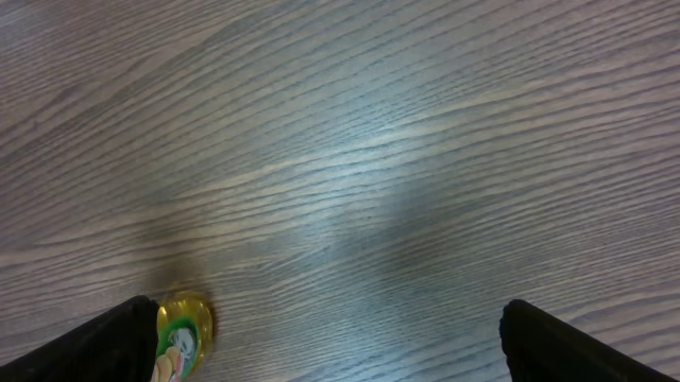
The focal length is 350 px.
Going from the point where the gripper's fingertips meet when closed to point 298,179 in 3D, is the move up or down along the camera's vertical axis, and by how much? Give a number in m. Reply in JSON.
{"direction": "up", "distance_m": 0.042}

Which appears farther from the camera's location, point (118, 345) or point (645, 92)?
point (645, 92)

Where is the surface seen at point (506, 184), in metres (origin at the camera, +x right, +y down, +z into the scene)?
(0.122, -0.004, 0.248)

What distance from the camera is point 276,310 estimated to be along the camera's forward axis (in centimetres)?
27.3

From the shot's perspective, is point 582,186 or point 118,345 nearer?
point 118,345

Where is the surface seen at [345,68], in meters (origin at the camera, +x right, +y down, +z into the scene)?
(0.007, -0.092, 0.262)

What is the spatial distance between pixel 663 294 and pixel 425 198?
0.566 feet

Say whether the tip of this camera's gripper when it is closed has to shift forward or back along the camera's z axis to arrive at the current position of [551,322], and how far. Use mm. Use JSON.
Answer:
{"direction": "back", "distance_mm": 18}

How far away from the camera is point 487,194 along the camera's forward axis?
25.0cm

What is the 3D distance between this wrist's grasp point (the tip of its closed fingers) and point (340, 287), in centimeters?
17.6

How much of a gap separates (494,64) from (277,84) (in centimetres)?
16.2

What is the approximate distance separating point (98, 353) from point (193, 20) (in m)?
0.277

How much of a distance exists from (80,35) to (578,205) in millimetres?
420

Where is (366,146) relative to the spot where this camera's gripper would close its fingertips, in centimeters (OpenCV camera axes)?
(2.2, -6.7, 16.7)

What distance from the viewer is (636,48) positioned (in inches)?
9.23

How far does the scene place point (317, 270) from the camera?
0.268m

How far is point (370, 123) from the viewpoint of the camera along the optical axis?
0.261 m

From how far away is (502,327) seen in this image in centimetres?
9.7

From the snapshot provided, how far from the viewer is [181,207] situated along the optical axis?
283 mm

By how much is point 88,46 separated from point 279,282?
0.259m

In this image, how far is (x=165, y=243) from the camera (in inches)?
11.24

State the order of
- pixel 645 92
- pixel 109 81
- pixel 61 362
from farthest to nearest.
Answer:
pixel 109 81 > pixel 645 92 > pixel 61 362

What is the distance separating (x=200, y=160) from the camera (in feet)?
0.919

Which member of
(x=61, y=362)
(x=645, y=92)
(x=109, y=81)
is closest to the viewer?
(x=61, y=362)

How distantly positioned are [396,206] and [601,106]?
15.8 cm

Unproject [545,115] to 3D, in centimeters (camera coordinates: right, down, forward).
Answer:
(14.8, -5.3, 24.3)

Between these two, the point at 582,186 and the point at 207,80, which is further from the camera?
the point at 207,80
